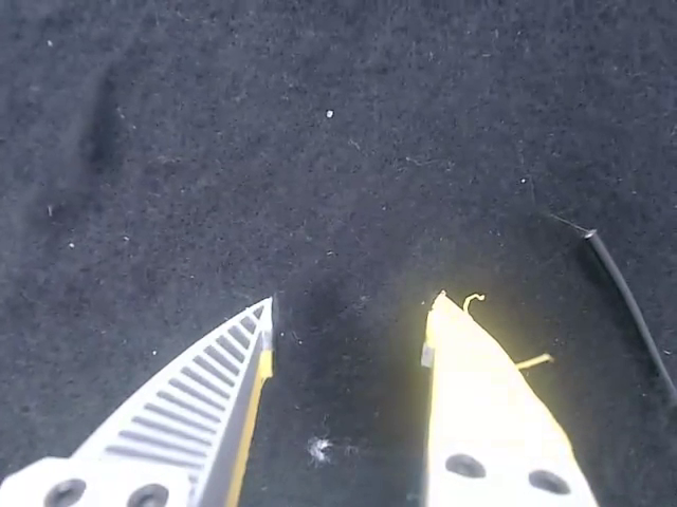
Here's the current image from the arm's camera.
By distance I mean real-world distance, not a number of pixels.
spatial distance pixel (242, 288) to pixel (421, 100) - 7.6 cm
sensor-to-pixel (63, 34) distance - 13.9 cm
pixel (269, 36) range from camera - 13.8 cm
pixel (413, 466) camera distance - 14.4 cm
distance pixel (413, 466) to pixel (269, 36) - 13.3 cm
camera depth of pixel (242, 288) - 13.9 cm
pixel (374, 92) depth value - 14.1 cm
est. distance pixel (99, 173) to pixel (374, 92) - 8.3 cm
